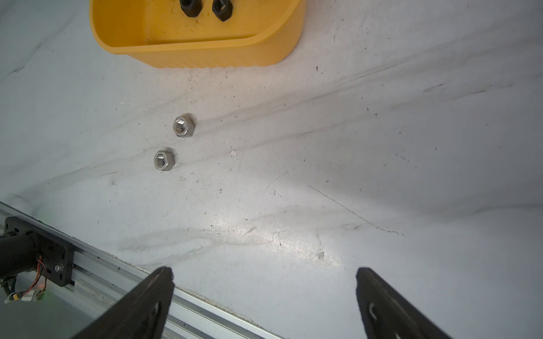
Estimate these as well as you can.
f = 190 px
What is the camera-frame offset (left/right, up/down, forward/back) of the yellow storage box at pixel (148, 30) relative to the silver nut at pixel (183, 125)?
=> 57 mm to the left; 129 mm up; 14 mm forward.
With respect to the silver nut at pixel (183, 125), does the black nut at pixel (223, 13) appear down or up in the frame?
=> Up.
Which direction should the gripper move sideways to line up with the black nut at pixel (223, 13)?
=> Left.
